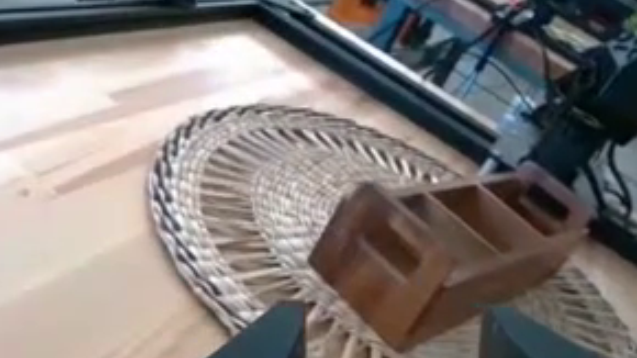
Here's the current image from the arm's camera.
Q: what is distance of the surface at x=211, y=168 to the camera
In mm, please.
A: about 474 mm
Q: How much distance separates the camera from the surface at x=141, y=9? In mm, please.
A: about 643 mm
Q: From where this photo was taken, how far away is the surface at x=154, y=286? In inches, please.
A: about 13.8 in
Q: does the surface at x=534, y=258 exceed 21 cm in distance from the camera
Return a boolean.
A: true
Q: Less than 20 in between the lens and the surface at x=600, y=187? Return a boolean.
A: false
